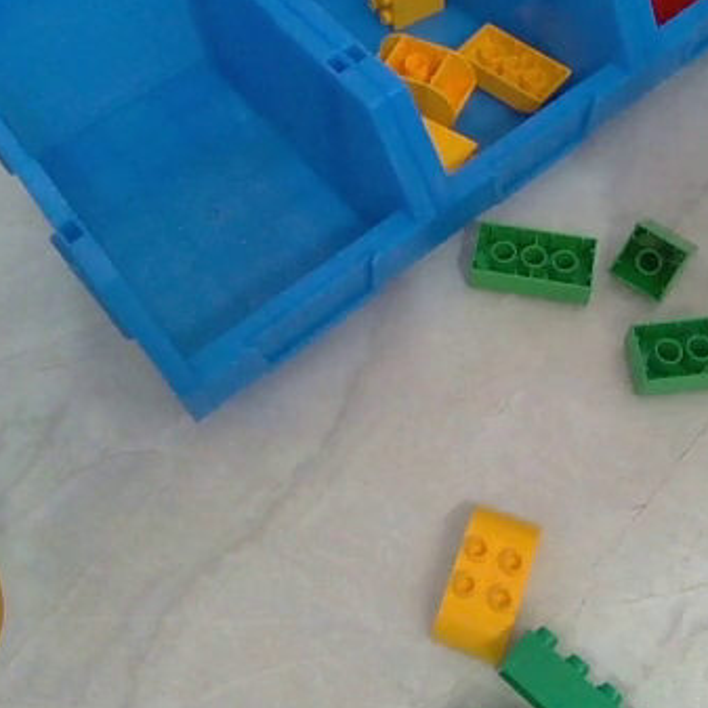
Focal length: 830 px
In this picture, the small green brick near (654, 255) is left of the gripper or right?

Right.

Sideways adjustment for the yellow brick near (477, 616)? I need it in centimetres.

That's 3.2 cm right.

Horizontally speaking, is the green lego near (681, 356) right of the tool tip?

Yep

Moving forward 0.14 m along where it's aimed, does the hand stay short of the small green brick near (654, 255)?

Yep

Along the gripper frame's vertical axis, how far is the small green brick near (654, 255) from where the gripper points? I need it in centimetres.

Shift 11.4 cm down.

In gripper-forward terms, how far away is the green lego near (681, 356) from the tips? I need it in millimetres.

I'd say 278 mm.

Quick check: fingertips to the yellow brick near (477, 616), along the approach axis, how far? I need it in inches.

Roughly 7.1 in ahead of the tips.

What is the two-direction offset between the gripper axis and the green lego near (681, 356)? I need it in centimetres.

It's 13.8 cm right and 14.7 cm down.

